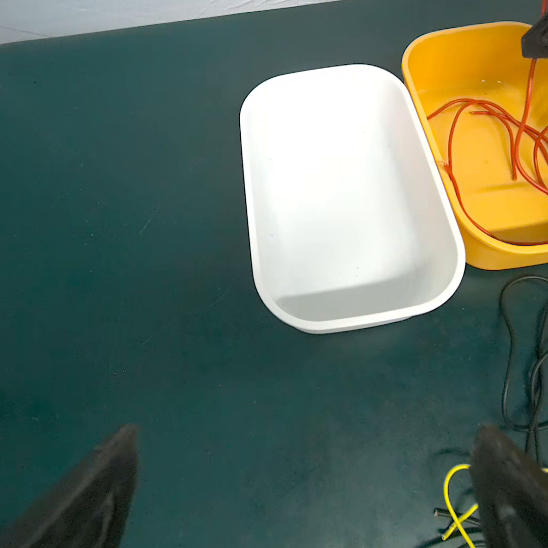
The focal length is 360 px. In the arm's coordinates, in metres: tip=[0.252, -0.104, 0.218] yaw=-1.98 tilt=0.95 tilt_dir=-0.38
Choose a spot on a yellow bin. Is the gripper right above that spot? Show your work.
Yellow bin: at (459, 62)
Going straight down, the gripper lands at: (310, 447)
Offset right in the image ≈ 0.178 m
Offset up in the image ≈ 0.357 m
Image right, in the arm's axes = (cos(yaw), sin(yaw)) = (cos(-1.98), sin(-1.98)) = (-0.398, -0.917)
Image up, in the arm's axes = (-sin(yaw), cos(yaw)) = (0.917, -0.398)
Move = offset right × image right + offset up × image up = 0.178 × (-0.398, -0.917) + 0.357 × (0.917, -0.398) = (0.257, -0.305) m
Goal = tip + move = (0.252, -0.104) + (0.257, -0.305) = (0.509, -0.409) m
Length of the move = √(0.257² + (-0.305)²) = 0.399 m
Lined up (within 0.02 m)? 0.399 ≥ 0.02, so no
